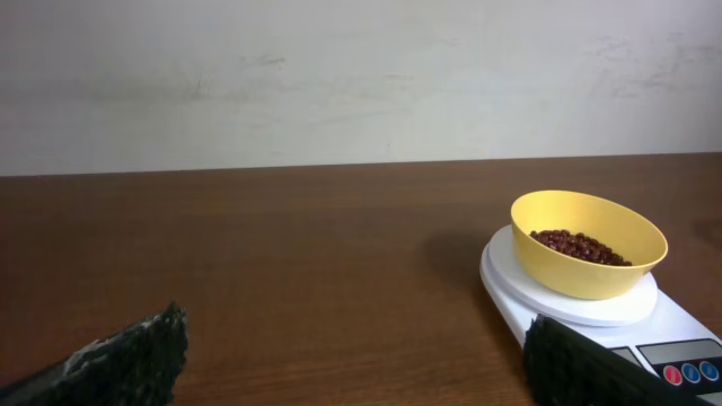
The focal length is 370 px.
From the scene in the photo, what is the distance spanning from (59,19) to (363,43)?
41.0 centimetres

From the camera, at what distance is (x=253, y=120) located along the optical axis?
1.892ft

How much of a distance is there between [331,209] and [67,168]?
0.438m

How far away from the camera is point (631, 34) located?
58.6 centimetres

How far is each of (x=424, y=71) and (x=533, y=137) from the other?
23.9 centimetres

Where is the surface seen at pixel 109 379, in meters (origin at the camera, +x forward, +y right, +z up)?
(0.067, -0.047, -0.033)

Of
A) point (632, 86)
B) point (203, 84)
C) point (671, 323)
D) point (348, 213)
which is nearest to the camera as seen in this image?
point (671, 323)

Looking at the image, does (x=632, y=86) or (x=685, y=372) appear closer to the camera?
(x=685, y=372)

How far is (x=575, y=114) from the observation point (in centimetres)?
64.3

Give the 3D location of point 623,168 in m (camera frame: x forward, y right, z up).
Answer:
(0.644, 0.465, 0.062)

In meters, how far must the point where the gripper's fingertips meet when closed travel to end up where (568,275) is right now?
0.251

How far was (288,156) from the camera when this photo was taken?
24.13 inches

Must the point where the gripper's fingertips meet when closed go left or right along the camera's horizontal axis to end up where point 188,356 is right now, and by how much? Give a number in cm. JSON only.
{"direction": "left", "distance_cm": 13.7}

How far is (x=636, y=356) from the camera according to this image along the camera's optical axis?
0.271 m

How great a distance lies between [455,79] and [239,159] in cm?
37.4

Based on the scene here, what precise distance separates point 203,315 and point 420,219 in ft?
0.917

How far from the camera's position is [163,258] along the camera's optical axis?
1.312 feet

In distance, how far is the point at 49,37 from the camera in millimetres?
490

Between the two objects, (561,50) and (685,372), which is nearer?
(685,372)

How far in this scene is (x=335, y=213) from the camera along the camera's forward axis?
0.491 meters

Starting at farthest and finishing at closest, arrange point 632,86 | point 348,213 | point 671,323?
point 632,86
point 348,213
point 671,323

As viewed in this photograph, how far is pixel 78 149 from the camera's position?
565 millimetres

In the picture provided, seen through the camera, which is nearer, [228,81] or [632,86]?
[228,81]

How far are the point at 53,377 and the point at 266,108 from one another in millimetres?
550

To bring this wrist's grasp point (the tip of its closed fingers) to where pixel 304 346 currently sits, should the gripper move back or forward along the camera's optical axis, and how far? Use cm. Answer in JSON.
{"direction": "forward", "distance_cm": 20.7}

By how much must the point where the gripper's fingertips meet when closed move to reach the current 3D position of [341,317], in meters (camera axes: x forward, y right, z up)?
(0.235, -0.017, -0.069)

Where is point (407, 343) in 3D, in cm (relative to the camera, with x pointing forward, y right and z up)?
(30.6, 3.9, -11.7)
